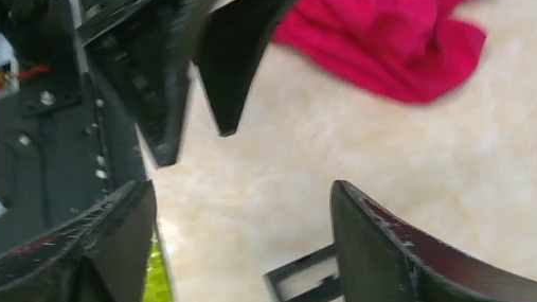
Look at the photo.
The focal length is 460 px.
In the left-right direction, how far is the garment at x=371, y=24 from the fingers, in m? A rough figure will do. right: 0.12
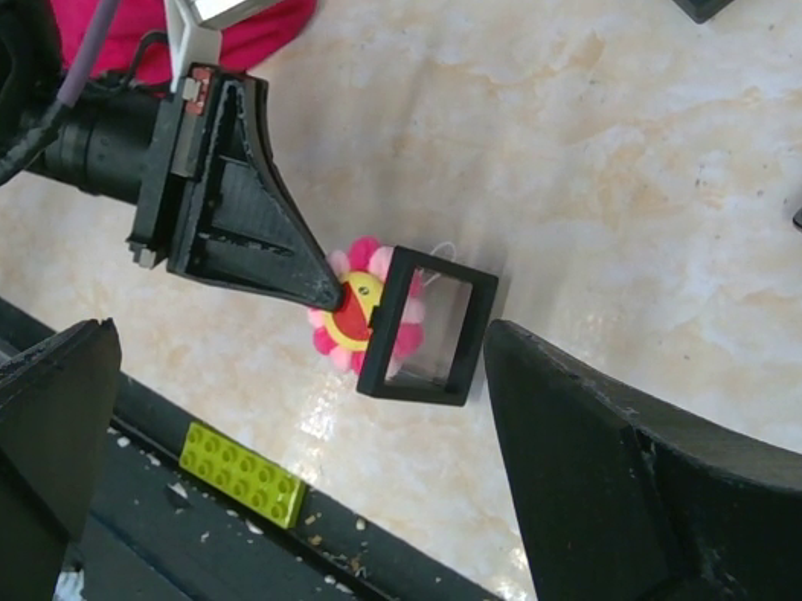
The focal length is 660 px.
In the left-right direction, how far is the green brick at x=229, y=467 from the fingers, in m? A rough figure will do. left: 0.05
